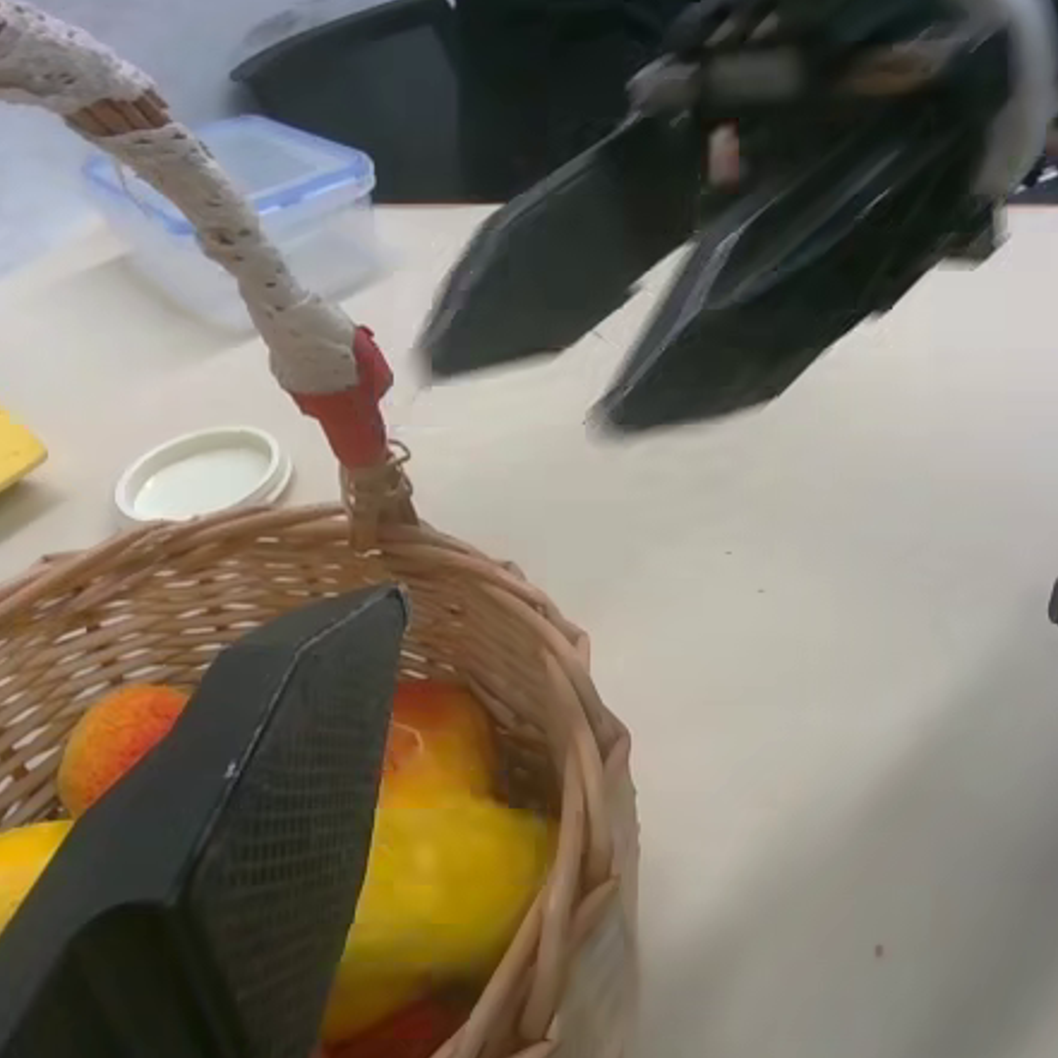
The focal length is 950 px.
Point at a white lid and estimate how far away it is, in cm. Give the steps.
Position in the image: (205, 469)
Edge pixels: (116, 490), (288, 456)
Size in pixels = sqrt((288 - 116)**2 + (490 - 456)**2) = 175 px
True size ~ 8.8 cm
Distance from the camera = focal length * true size / size in pixels = 950 * 8.8 / 175 = 47.8 cm
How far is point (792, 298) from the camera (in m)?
0.132
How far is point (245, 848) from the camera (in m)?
0.063
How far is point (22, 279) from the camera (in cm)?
73.6
